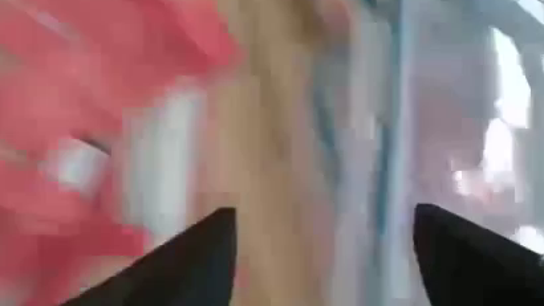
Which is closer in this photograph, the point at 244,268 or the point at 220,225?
the point at 220,225

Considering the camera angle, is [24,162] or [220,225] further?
[24,162]

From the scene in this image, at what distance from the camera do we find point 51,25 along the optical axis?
0.231 m

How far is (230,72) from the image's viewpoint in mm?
269

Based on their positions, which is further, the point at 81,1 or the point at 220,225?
the point at 81,1

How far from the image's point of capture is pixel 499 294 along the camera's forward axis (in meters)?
0.070

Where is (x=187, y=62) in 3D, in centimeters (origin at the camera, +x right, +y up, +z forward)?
(-5.0, 5.3, 25.8)

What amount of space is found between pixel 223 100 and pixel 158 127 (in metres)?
0.043

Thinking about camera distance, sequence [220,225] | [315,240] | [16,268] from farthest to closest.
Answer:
[315,240] → [16,268] → [220,225]

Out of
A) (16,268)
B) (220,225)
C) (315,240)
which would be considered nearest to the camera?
(220,225)

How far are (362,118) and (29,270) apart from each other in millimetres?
221

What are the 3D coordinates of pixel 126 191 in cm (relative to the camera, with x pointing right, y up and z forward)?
(-7.7, -2.1, 23.3)

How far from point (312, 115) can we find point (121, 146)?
0.123 meters

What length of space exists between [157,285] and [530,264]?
2.45 inches

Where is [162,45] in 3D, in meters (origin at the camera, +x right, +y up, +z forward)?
(-0.063, 0.062, 0.254)

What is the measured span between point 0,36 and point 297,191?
7.19 inches

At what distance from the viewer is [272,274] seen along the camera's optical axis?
26.2cm

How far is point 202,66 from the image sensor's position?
0.262 m

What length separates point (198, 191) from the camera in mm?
249

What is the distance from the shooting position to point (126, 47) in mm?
245

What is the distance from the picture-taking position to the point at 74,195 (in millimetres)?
223

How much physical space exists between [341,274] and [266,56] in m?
0.152

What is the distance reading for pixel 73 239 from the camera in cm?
21.9
